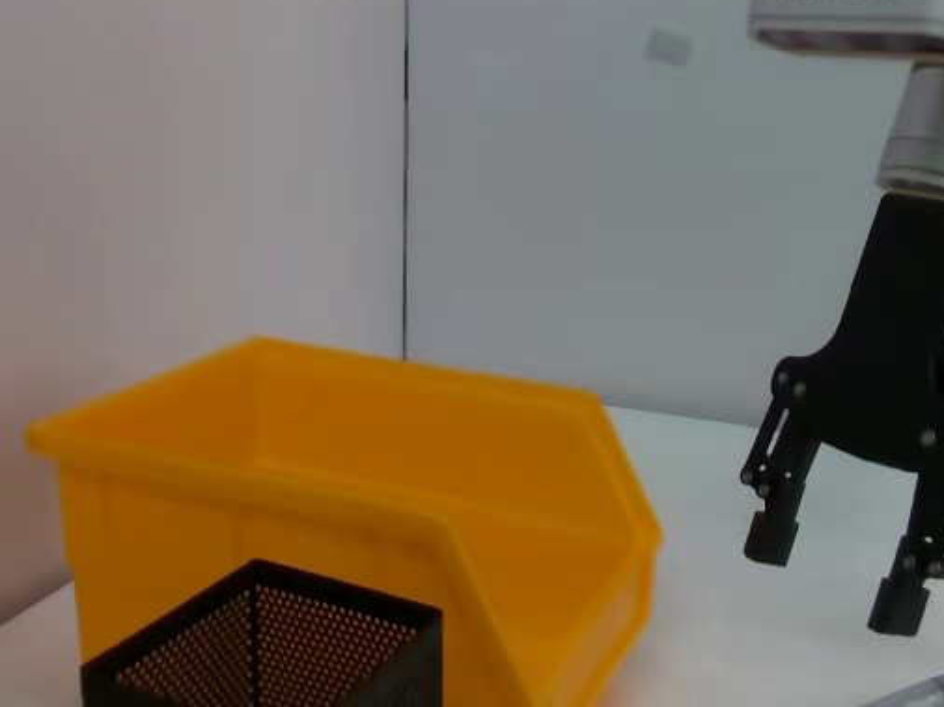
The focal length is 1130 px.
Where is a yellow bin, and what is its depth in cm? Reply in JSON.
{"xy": [478, 497], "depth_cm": 52.2}
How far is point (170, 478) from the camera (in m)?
0.416
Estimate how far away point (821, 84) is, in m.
0.764
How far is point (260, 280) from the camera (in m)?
0.699
